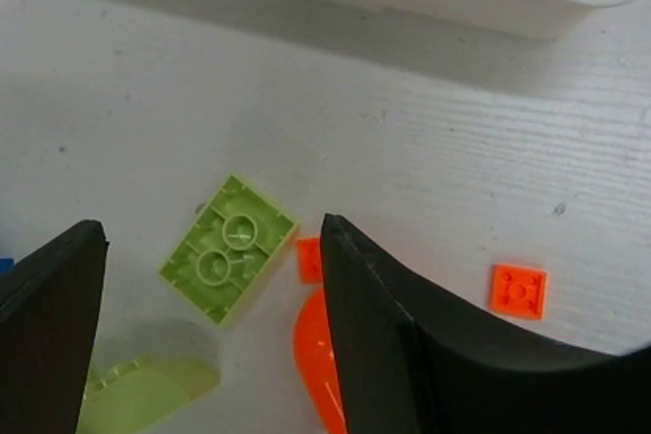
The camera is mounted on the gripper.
Query: how far is it the orange tile seen at [518, 287] to the light green lego seen at [239, 234]
Answer in inches. Digits only.
Result: 3.8
Query: How long do you think the light green lego seen at [239, 234] is? Answer in inches. Digits only.
Result: 1.8
Query: Give your best guess for how wide the light green lego seen at [239, 234] is. Answer in inches. Digits only.
Result: 1.2
